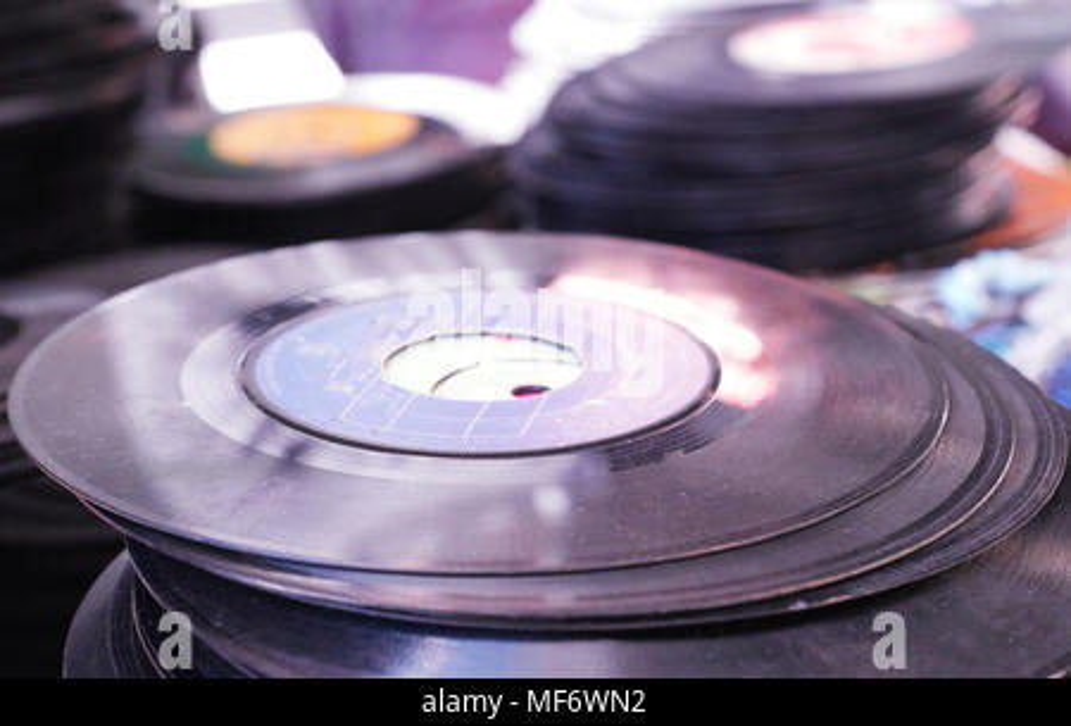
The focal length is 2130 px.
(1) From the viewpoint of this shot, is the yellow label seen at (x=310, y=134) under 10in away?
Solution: No
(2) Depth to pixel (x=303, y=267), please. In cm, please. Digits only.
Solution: 53.9
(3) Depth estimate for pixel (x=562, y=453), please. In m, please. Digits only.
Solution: 0.447
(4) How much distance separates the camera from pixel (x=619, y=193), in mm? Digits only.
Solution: 668
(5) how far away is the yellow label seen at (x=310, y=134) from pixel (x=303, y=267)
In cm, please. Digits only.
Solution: 28.3
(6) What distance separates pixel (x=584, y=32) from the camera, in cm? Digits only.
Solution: 88.8
